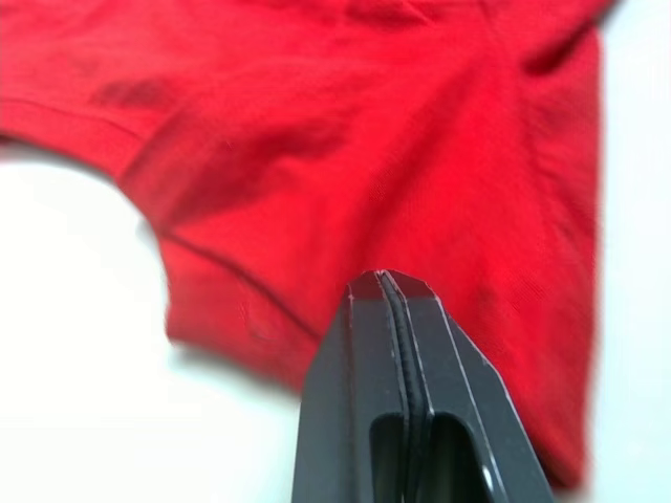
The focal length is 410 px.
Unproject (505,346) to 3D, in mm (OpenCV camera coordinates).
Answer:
(35, 19, 84)

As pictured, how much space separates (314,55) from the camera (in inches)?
5.78

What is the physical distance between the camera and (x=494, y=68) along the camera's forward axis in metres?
0.133

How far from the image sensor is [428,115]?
0.398 feet

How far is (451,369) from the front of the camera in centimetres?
6.2

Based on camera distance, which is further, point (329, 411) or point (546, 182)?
point (546, 182)

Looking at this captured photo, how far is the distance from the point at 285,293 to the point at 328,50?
9.5 cm

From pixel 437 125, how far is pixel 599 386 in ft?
0.256

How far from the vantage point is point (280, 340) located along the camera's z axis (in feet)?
0.323

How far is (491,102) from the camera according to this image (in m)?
0.125

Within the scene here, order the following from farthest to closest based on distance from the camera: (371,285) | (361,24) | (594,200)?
(361,24) → (594,200) → (371,285)

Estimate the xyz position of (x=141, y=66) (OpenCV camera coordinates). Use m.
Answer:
(-0.078, -0.076, 0.167)

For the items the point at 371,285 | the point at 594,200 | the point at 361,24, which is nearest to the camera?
the point at 371,285

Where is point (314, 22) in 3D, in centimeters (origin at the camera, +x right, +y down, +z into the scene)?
(-0.7, -9.2, 16.4)

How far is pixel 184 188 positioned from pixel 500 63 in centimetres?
10.9

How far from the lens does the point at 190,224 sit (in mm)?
121

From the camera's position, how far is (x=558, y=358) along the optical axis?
0.083m

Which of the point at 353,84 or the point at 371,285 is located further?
the point at 353,84

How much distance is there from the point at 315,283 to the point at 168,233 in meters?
0.051

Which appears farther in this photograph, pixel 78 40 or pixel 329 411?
pixel 78 40

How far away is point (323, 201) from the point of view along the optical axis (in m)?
0.113

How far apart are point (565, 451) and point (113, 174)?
0.484 feet

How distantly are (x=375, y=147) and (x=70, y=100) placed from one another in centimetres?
13.2
